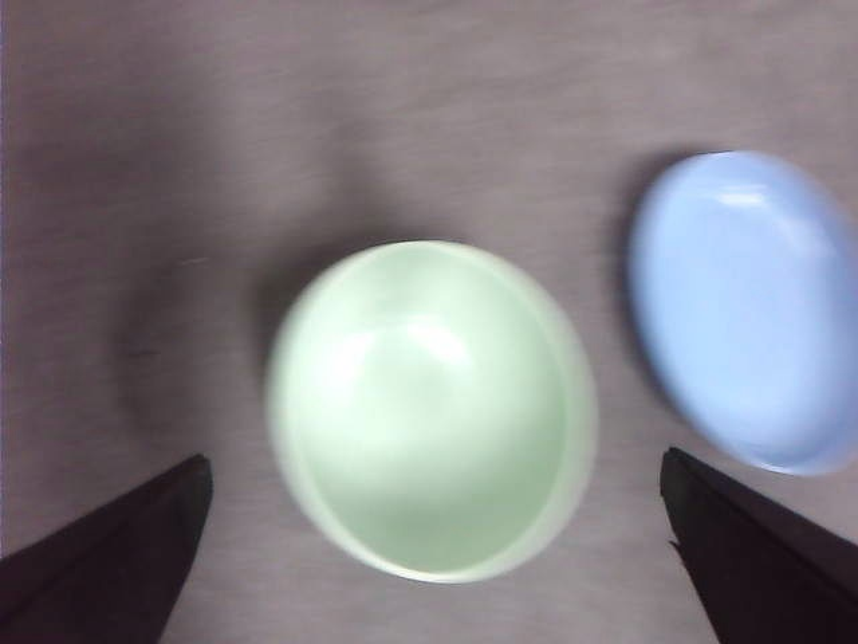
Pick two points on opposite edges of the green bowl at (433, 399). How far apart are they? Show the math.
Actual size ~ 13.6 cm
Edges: (432, 242), (432, 580)
Apparent size = 580 - 242 = 338 px
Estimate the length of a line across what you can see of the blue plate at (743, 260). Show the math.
Actual size ~ 19.7 cm
Edges: (743, 152), (743, 460)
Apparent size = 460 - 152 = 308 px
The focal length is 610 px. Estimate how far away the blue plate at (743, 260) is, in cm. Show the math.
Depth = focal length * actual size / apparent size = 610 * 19.7 / 308 = 39.0 cm
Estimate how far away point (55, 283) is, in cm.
25.3
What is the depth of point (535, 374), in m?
0.294
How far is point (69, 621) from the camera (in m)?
0.082
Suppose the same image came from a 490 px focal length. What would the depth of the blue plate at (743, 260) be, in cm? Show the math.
Depth = focal length * actual size / apparent size = 490 * 19.7 / 308 = 31.3 cm
